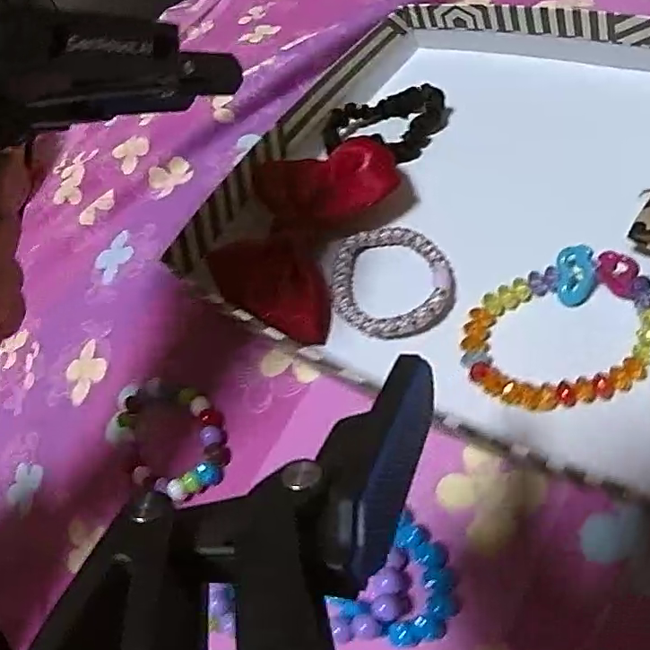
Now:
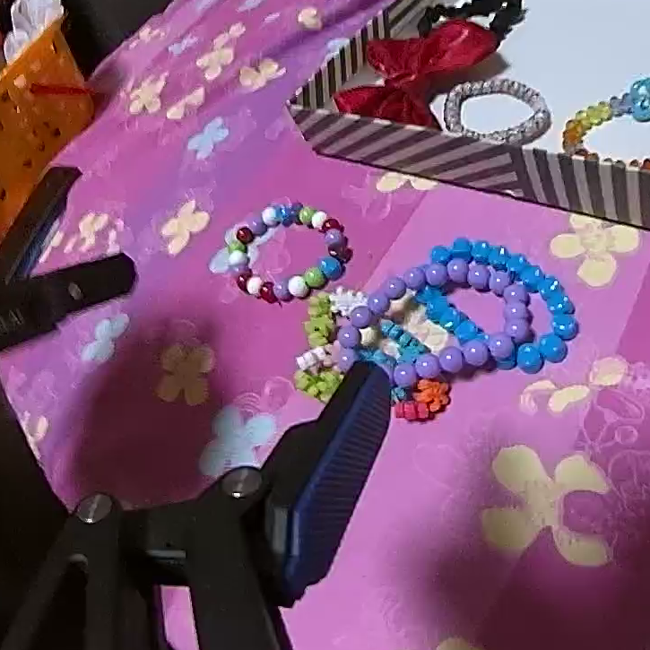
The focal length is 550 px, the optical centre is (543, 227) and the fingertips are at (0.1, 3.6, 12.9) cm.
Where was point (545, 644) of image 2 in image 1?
out of view
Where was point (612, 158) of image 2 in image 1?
[520, 380]
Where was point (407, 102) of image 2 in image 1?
[290, 264]
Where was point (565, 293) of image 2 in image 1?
[447, 562]
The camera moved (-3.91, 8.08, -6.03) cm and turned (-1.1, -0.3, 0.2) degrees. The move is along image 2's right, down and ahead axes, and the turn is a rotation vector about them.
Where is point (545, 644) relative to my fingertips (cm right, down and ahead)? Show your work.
In image 1: out of view, so can't triangulate
Depth by eye ≈ 13.7 cm
Right of the camera ≈ 0.1 cm
Down from the camera ≈ 13.1 cm
From the fingertips = (right, down, depth) - fingertips = (0.1, 13.1, 13.7) - (0.1, 3.6, 12.9) = (0.0, 9.5, 0.8) cm
Is that point where the fingertips would close? no
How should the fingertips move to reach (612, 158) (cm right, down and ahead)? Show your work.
In image 1: (520, 380)
Lens distortion: small
Corrected for the turn = (520, 380) rotated by (1.1, 0.3, -0.2) degrees = (524, 369)
Parallax in y = 369 - 158 = 211 px
Pixels from centre = 369 - 227 = 142 px
Depth = (focal length * move down - pixels from centre * move ahead) / parallax = (550 * 8.08 - 142 * (-6.03)) / 211 = (4444 - (-856.26)) / 211 = 5300.26 / 211 = 25.1 cm
Right of the camera = (x - centre x) * depth / focal length = (612 - 543) * 25.1 / 550 = 3.1 cm
Down from the camera = (y - centre y) * depth / focal length = (158 - 227) * 25.1 / 550 = -3.1 cm
From the fingertips = (right, down, depth) - fingertips = (3.1, -3.1, 25.1) - (0.1, 3.6, 12.9) = (3.0, -6.7, 12.2) cm
Is that point where the fingertips would close? no
